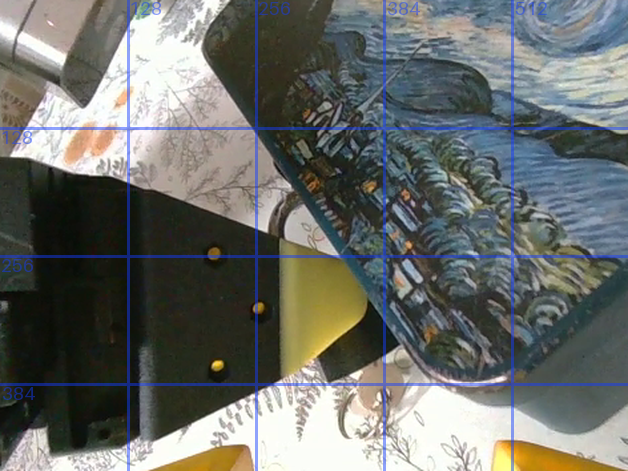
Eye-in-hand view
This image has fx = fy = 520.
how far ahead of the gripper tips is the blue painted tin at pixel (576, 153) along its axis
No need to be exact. The fingertips would draw even with the blue painted tin at pixel (576, 153) after a forward move of 1 inch.
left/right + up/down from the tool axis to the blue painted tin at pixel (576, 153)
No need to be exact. Aiming the tool tip at the blue painted tin at pixel (576, 153) without moving forward requires 1 inch right and 2 inches up.
